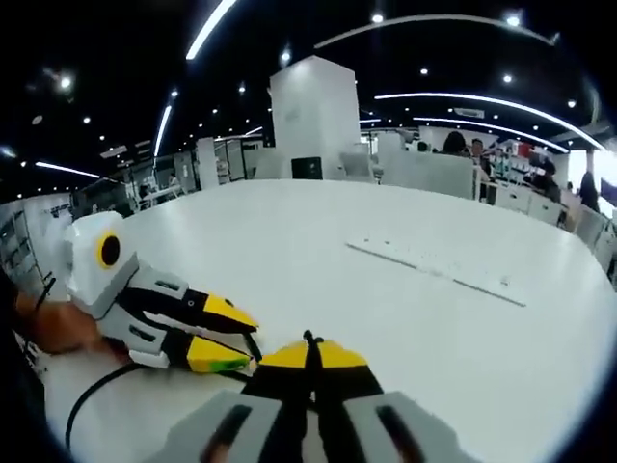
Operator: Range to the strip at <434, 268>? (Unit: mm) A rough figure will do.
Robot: 237mm
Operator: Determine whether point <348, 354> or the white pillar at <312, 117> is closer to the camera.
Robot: point <348, 354>
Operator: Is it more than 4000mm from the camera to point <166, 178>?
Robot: yes
